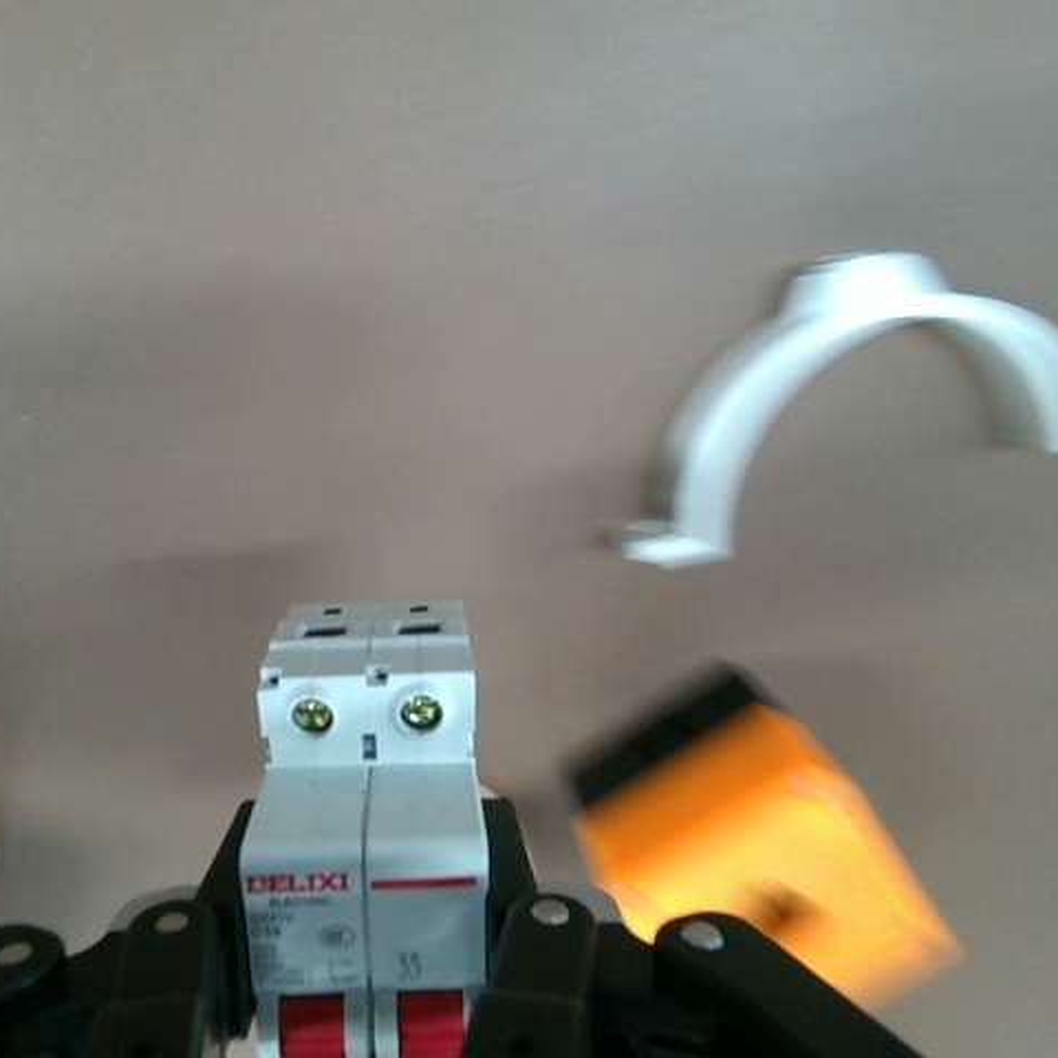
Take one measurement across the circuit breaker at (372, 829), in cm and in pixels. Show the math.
Actual size ~ 3.6 cm
Edges: (250, 829), (486, 829)
Size in the image = 486 - 250 = 236 px
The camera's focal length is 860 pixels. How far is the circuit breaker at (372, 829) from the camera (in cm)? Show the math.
Distance = focal length * actual size / size in the image = 860 * 3.6 / 236 = 13.1 cm
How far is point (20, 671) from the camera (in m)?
0.270
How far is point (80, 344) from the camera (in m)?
0.237
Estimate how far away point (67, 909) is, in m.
0.303
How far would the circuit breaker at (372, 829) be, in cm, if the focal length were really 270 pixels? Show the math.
Distance = focal length * actual size / size in the image = 270 * 3.6 / 236 = 4.1 cm
